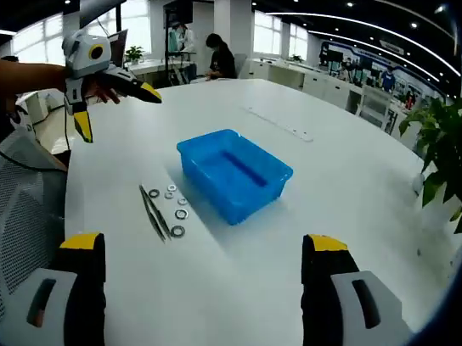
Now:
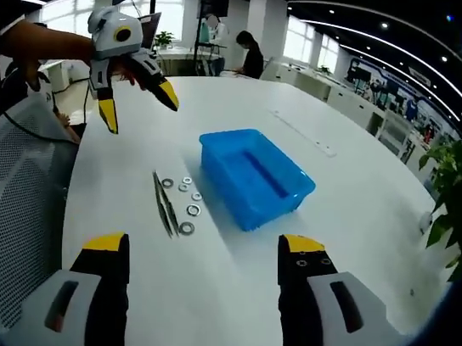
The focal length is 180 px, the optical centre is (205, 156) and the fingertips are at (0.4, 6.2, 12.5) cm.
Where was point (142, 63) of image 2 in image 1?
[116, 74]
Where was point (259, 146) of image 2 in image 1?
[235, 144]
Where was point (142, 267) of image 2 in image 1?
[140, 272]
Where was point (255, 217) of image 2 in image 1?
[238, 211]
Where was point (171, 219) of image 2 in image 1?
[162, 226]
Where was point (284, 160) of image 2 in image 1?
[261, 153]
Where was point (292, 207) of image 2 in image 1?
[274, 195]
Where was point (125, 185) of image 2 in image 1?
[114, 201]
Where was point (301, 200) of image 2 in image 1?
[282, 187]
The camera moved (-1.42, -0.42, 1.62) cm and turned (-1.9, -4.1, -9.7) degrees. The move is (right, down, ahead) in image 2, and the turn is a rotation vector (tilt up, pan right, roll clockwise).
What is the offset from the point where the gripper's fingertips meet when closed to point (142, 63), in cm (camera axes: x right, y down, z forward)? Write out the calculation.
Same point in image 1: (116, 74)
Lens distortion: too large to triangulate
Estimated depth ≈ 22.5 cm
Right of the camera ≈ -9.2 cm
Down from the camera ≈ -13.6 cm
From the fingertips = (right, down, depth) - fingertips = (-9.2, -13.6, 22.5) - (0.4, 6.2, 12.5) = (-9.6, -19.8, 10.0) cm
Would closing now pinch that exact spot? no
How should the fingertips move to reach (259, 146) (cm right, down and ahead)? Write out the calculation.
Same point in image 1: (235, 144)
Lens distortion: small
With the camera's turn undone = (235, 144) rotated by (1.9, 4.1, 9.7) degrees = (251, 144)
Disparity in x = 251 - 259 = -8 px, too small to triangulate
Estimated depth ≈ 32.8 cm
Right of the camera ≈ 10.1 cm
Down from the camera ≈ -1.9 cm
From the fingertips = (right, down, depth) - fingertips = (10.1, -1.9, 32.8) - (0.4, 6.2, 12.5) = (9.7, -8.1, 20.3) cm
Would closing now pinch that exact spot? no
